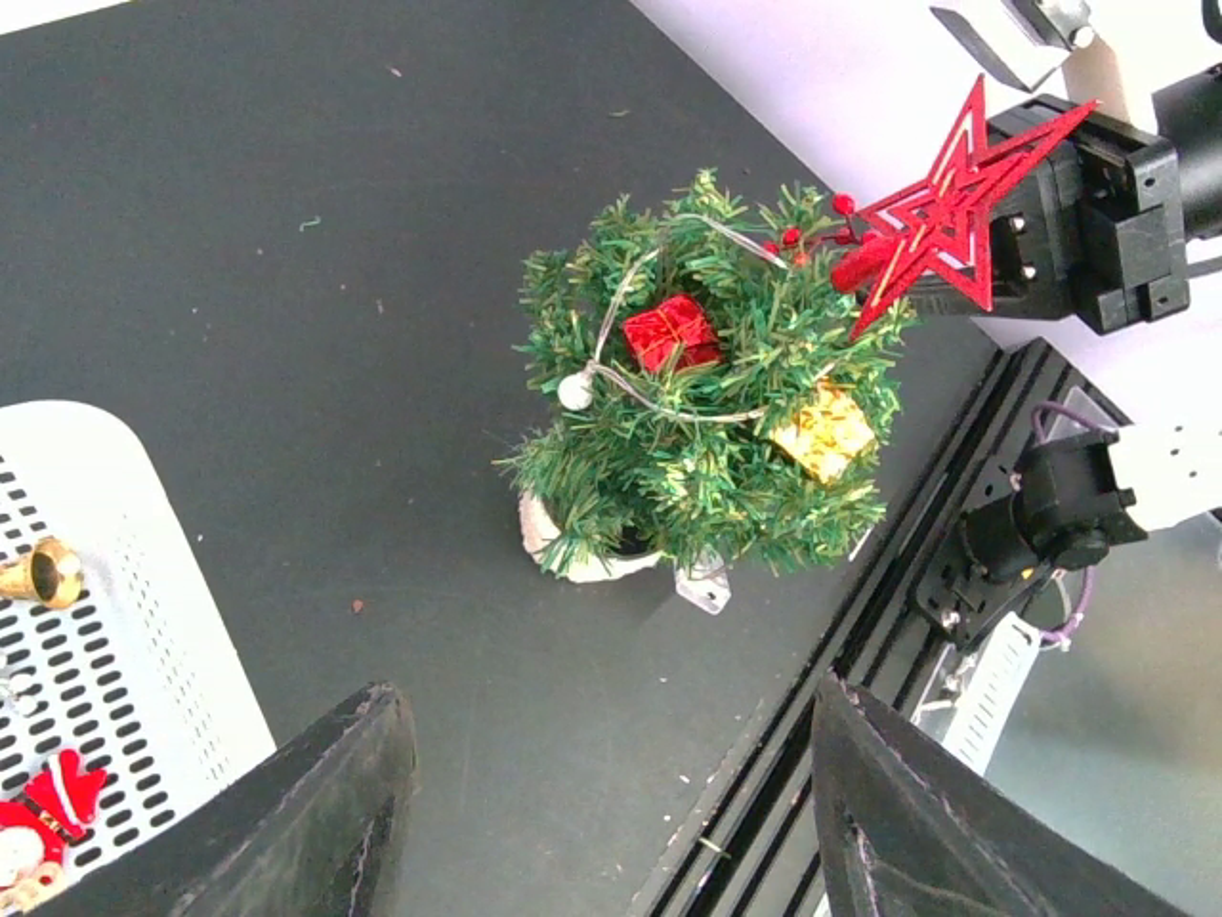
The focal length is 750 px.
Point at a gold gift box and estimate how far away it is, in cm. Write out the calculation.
Location: (827, 430)
Edges: (799, 463), (856, 404)
Size in the image = sqrt((856 - 799)^2 + (463 - 404)^2) = 82 px
True size ≈ 3.4 cm
Distance = focal length * true size / size in the image = 750 * 3.4 / 82 = 31.1 cm
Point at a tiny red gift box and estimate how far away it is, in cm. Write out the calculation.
Location: (667, 337)
Edges: (636, 358), (709, 321)
Size in the image = sqrt((709 - 636)^2 + (358 - 321)^2) = 82 px
True size ≈ 3.5 cm
Distance = focal length * true size / size in the image = 750 * 3.5 / 82 = 32.0 cm
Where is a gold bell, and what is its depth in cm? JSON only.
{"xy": [42, 570], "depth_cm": 37.1}
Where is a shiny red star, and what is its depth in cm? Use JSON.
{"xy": [930, 209], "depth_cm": 22.8}
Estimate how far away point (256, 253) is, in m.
0.52
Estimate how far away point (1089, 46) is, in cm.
25.2
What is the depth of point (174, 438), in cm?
44.8
